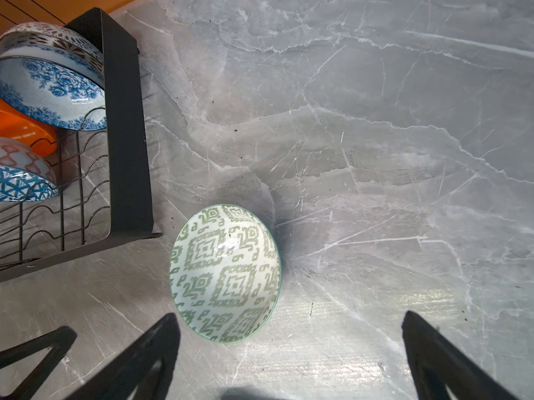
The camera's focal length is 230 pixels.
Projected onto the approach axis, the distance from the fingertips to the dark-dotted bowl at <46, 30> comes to 0.25 meters.
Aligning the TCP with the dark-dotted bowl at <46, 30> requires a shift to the left.
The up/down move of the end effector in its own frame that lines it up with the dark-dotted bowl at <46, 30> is 0.13 meters up.
